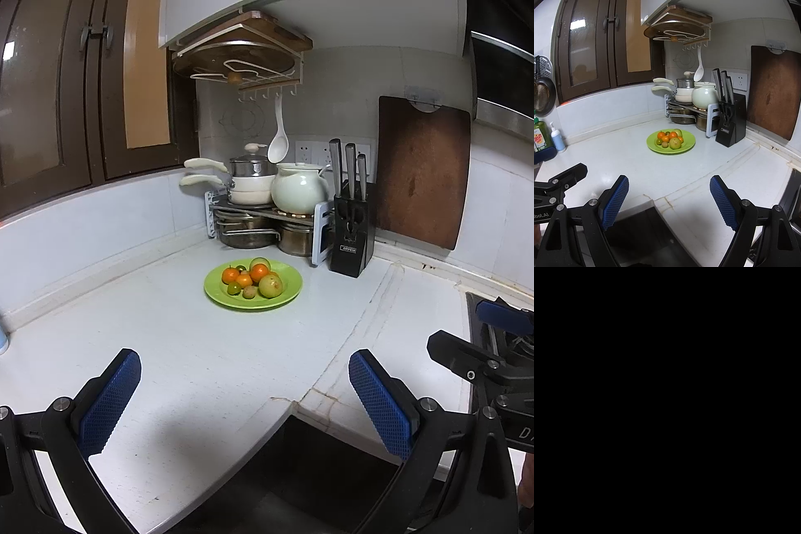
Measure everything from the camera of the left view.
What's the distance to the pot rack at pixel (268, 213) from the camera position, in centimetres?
67.9
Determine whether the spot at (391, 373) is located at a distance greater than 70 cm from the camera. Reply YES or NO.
NO.
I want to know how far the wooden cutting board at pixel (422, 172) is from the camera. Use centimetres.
55.1
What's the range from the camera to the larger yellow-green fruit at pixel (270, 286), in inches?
19.8
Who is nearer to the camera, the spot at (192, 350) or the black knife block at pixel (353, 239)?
spot at (192, 350)
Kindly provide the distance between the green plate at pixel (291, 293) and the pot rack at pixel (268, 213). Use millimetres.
254
